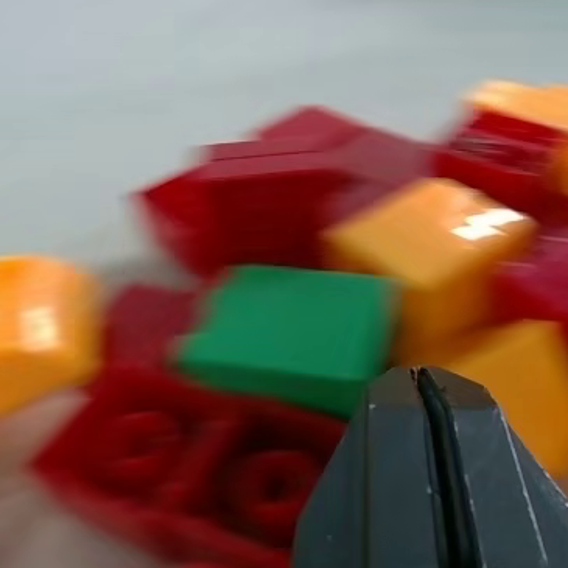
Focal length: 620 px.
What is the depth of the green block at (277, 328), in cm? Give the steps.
True size ≈ 4.1 cm
Edge pixels: (204, 312), (386, 352)
Size in pixels = √((386 − 204)² + (352 − 312)²) = 186 px
Depth = focal length × true size / size in pixels = 620 × 4.1 / 186 = 13.7 cm
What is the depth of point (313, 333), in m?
0.126
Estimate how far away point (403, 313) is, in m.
0.136
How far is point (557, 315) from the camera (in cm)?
12.7
